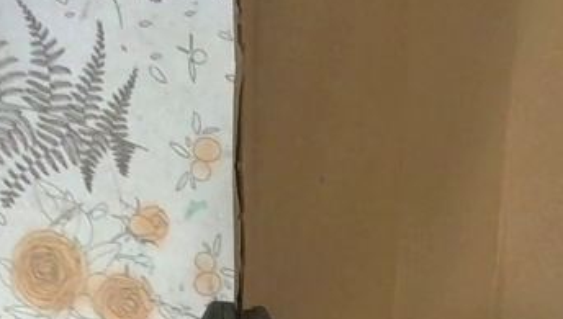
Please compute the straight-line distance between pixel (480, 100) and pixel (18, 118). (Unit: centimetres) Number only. 21
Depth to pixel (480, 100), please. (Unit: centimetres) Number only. 27
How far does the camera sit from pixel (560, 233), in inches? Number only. 11
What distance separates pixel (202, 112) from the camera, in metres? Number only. 0.32
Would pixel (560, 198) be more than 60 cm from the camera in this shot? No.
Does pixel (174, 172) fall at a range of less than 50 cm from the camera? Yes.
